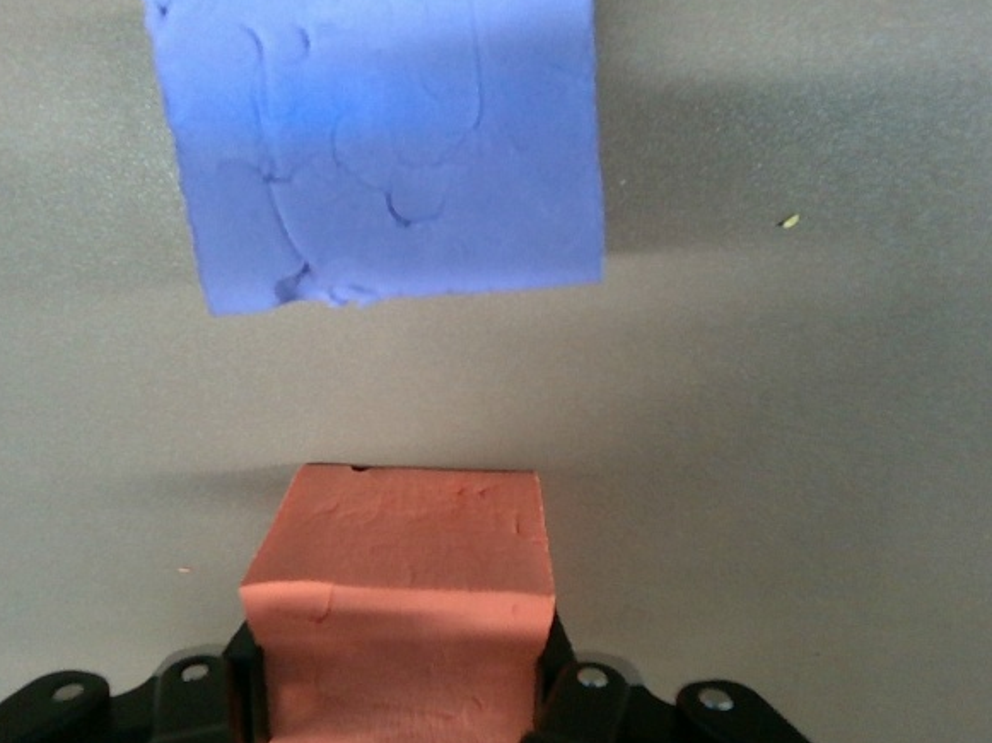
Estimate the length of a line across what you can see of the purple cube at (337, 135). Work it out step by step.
Actual size ≈ 5.9 cm
Endpoints: (175, 144), (596, 122)
Size in pixels = √((596 − 175)² + (144 − 122)²) = 422 px
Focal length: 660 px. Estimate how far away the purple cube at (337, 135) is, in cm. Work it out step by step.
Depth = focal length × actual size / size in pixels = 660 × 5.9 / 422 = 9.2 cm
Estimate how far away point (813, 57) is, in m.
0.136
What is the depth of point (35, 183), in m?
0.155
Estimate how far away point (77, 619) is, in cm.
19.8
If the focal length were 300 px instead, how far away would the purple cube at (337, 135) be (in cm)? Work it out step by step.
Depth = focal length × actual size / size in pixels = 300 × 5.9 / 422 = 4.2 cm
